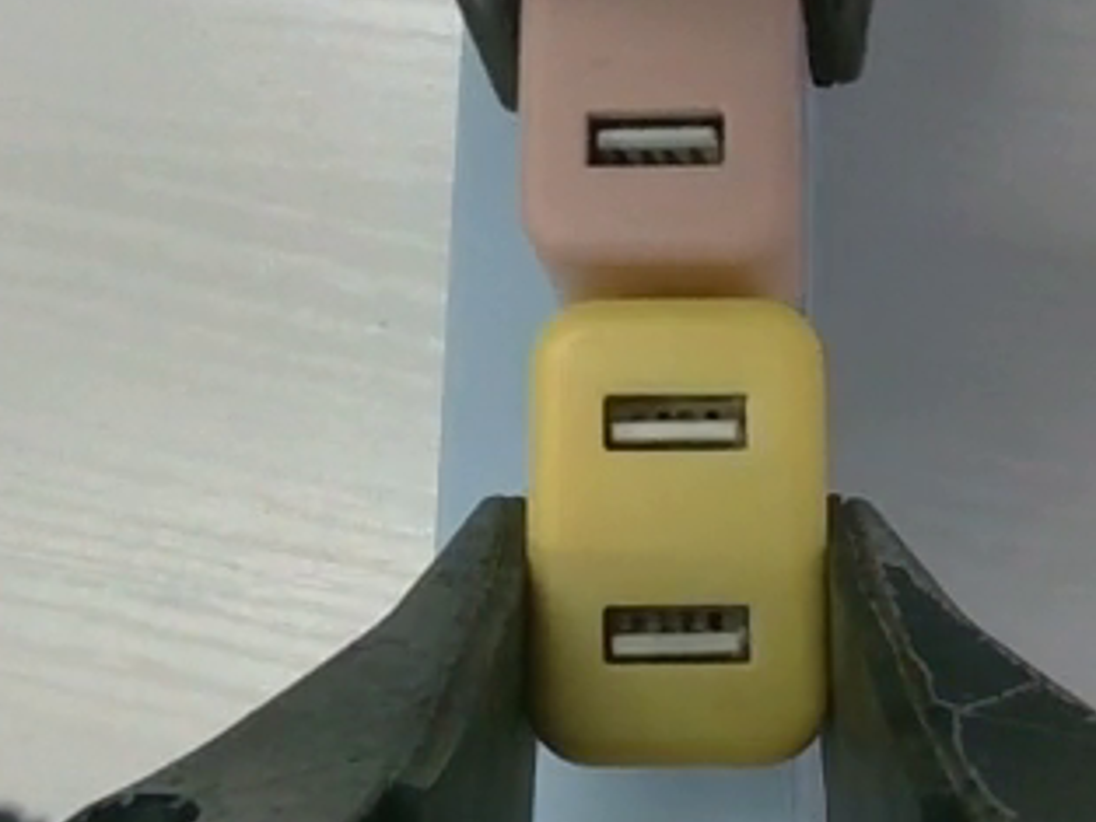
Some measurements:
<question>Tell me how long the yellow plug is, end to end. Report lengths in centimetres.</question>
<answer>3.8</answer>
<question>Please work out how wide the yellow plug is. Report lengths in centimetres.</question>
<answer>2.5</answer>
